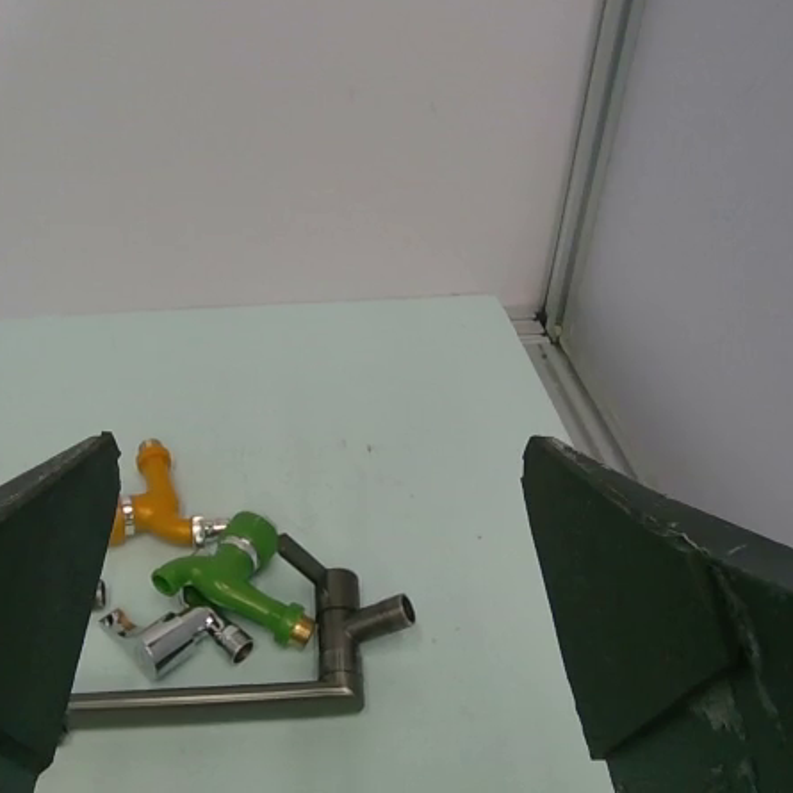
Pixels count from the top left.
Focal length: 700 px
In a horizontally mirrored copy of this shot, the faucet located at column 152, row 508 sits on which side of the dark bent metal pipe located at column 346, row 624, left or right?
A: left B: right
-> B: right
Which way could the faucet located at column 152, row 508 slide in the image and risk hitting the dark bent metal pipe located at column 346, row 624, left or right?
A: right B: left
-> A: right
